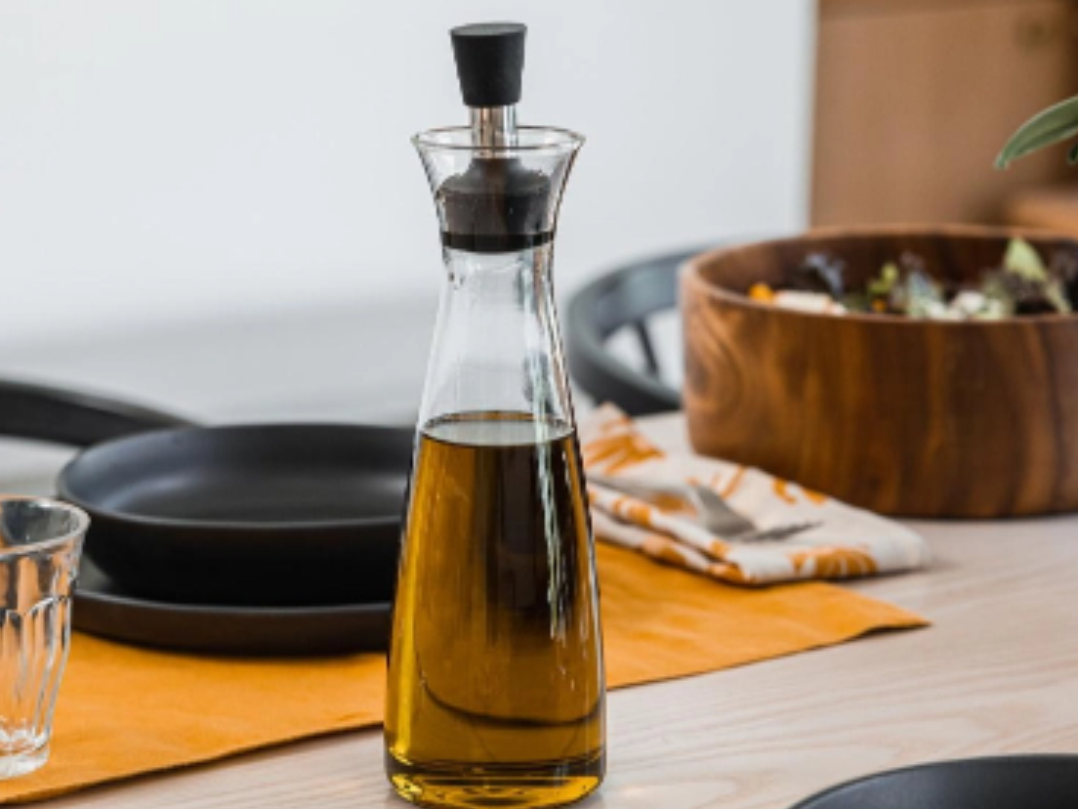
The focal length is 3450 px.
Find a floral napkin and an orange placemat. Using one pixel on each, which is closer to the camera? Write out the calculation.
Floral napkin: pixel (748, 496), depth ≈ 142.8 cm
Orange placemat: pixel (303, 696), depth ≈ 122.3 cm
Comparison: 122.3 < 142.8
Closer to the camera: orange placemat
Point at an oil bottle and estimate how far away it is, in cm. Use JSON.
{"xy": [493, 488], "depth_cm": 109.9}
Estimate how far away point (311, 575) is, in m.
1.282
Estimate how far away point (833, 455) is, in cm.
145.4
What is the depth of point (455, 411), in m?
1.110
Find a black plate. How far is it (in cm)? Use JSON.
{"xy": [247, 511], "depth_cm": 140.1}
